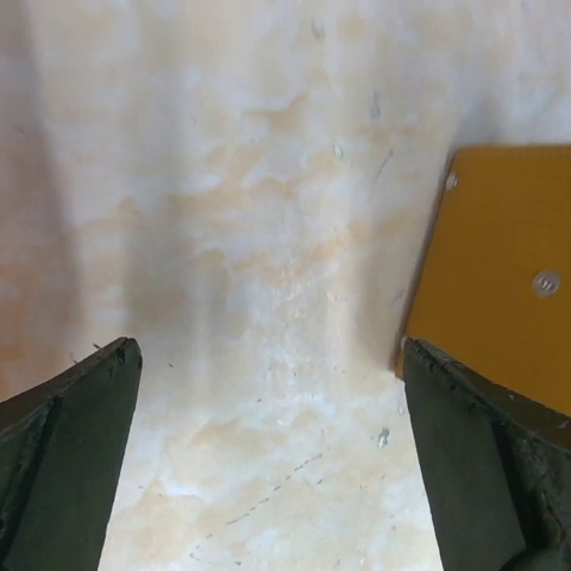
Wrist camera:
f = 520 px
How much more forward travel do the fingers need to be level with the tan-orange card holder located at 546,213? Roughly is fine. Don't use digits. Five centimetres
